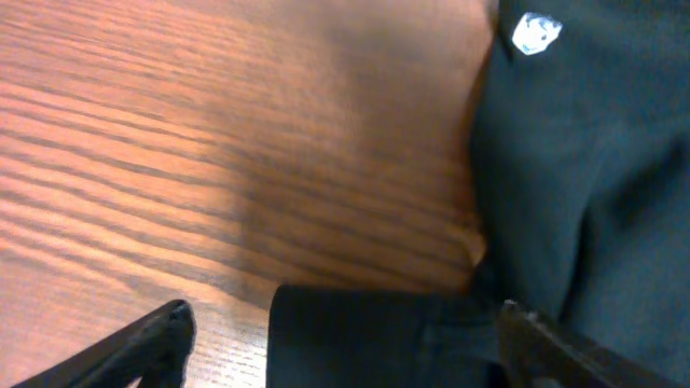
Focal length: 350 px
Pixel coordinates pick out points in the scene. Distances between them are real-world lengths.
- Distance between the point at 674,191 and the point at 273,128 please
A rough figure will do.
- That's roughly 7 in.
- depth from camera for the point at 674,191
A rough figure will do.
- 6 in from the camera.
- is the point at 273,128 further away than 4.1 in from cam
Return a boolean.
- True
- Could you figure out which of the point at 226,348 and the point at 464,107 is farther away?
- The point at 464,107 is the farther one.
